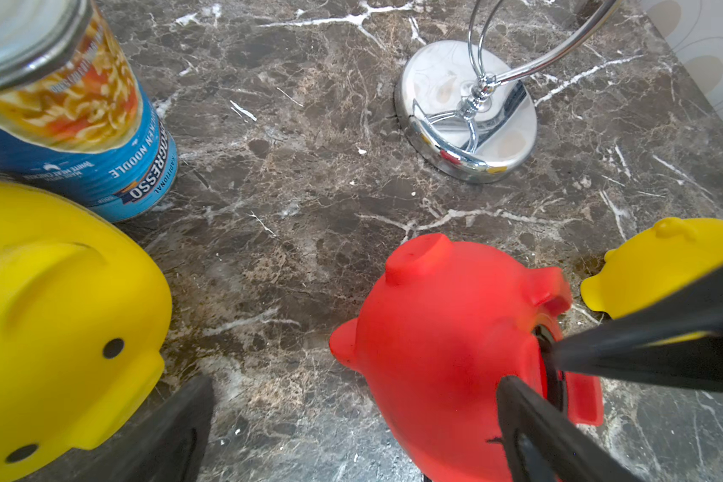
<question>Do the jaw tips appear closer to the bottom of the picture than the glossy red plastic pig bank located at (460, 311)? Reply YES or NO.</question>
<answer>YES.</answer>
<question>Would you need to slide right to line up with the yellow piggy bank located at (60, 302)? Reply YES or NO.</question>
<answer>NO.</answer>
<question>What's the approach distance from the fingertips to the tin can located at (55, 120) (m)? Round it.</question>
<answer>Approx. 0.06 metres.</answer>
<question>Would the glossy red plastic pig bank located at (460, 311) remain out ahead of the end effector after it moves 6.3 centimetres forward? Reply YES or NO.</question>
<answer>NO.</answer>
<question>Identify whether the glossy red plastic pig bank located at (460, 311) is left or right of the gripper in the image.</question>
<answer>Looks like right.</answer>
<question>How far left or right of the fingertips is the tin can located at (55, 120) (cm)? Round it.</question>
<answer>Just about 12 centimetres left.</answer>
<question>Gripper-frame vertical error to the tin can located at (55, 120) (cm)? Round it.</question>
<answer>Shift 7 centimetres up.</answer>
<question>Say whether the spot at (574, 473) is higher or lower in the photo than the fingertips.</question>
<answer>The spot at (574, 473) is lower in the photo.</answer>
